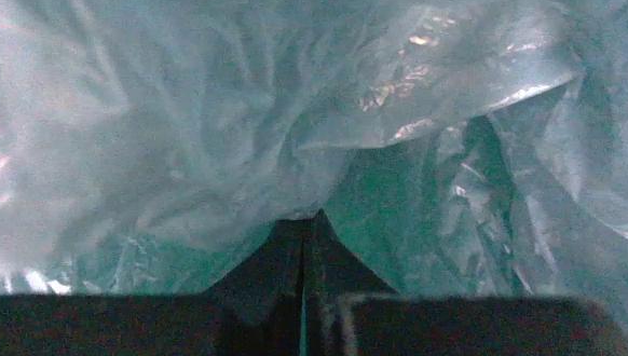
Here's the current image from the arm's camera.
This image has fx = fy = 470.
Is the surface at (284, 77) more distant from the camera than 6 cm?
yes
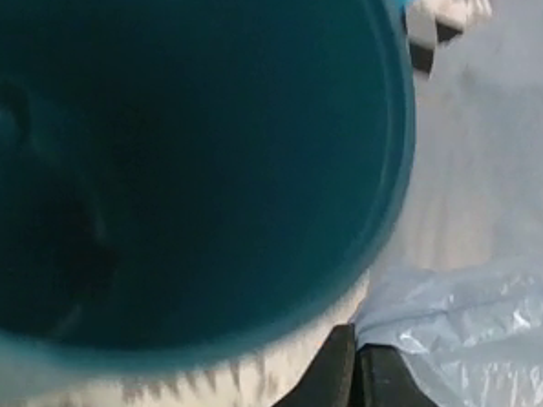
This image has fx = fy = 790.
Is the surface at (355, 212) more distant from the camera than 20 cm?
yes
